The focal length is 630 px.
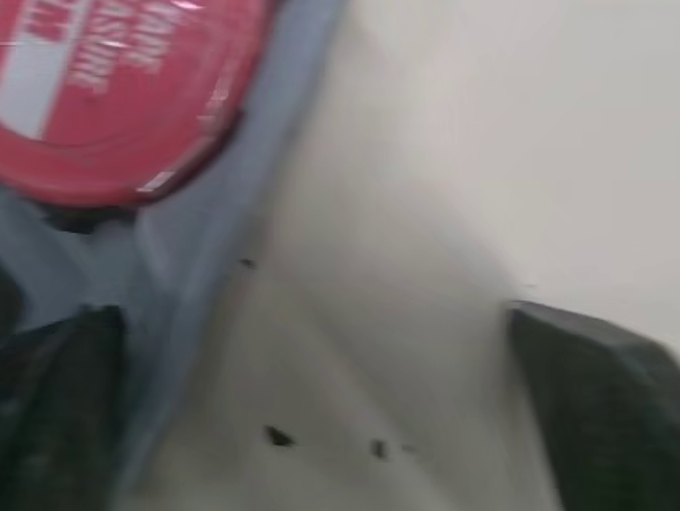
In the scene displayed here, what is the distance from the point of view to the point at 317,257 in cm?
10.4

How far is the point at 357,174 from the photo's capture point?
0.342 feet

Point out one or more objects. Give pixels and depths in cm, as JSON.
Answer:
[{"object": "red tape measure", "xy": [74, 32], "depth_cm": 8.5}]

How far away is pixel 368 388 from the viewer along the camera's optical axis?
105 mm

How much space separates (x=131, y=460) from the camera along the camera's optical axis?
9.7cm

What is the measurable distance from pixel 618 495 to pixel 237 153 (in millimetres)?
65

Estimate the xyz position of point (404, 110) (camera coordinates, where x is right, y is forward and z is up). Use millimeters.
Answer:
(10, 104, 23)

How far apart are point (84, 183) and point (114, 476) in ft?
0.148

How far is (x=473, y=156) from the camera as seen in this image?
0.343 ft

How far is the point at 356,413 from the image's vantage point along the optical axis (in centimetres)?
10.5

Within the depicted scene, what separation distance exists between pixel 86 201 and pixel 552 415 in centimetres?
7.2

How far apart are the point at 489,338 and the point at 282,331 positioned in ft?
0.109

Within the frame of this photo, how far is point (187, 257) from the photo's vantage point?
93 millimetres

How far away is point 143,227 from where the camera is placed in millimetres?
92

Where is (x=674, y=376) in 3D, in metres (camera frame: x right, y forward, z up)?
(0.037, 0.074, -0.014)
